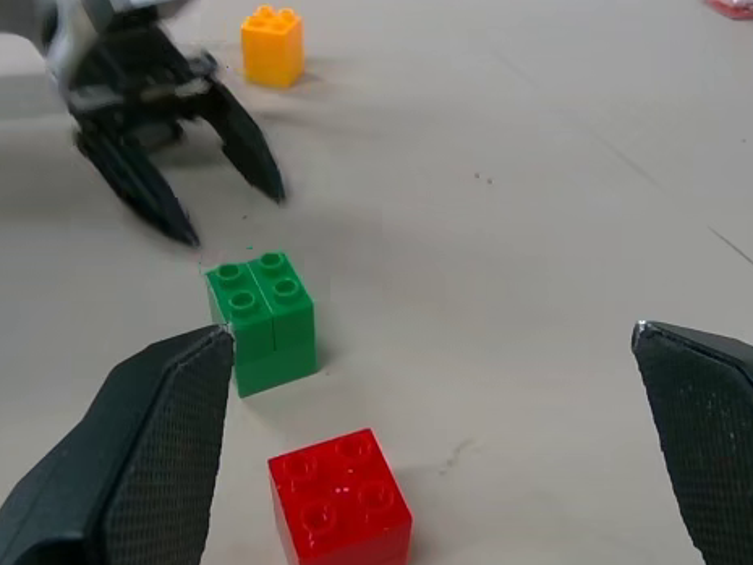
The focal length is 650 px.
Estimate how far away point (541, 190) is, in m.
0.336
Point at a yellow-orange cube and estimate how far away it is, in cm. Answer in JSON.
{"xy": [272, 33], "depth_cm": 39.1}
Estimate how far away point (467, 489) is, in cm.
20.0
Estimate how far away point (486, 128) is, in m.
0.383
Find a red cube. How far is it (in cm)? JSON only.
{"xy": [340, 509], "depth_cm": 15.7}
